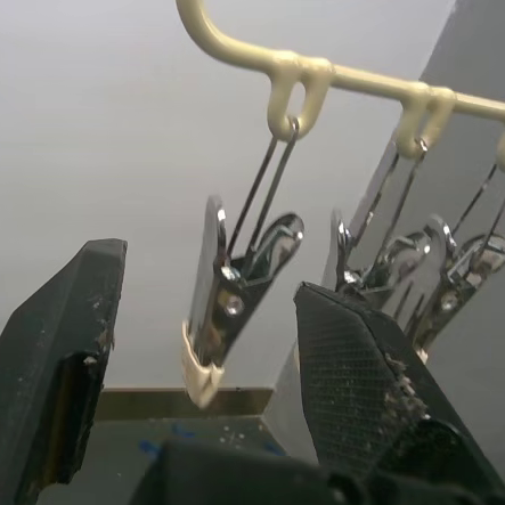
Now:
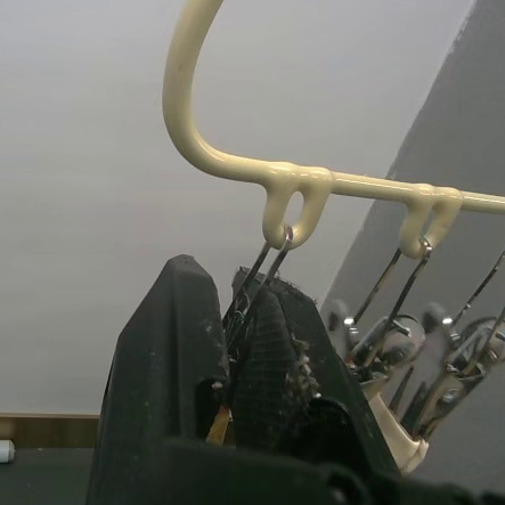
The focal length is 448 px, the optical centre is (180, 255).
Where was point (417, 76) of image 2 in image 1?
[418, 37]
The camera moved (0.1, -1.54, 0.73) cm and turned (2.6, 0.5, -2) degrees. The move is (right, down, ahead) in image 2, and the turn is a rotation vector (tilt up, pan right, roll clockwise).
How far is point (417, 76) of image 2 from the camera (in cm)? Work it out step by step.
Match in image 1: (418, 37)
Lens distortion: too large to triangulate
Estimated depth ≈ 77.8 cm
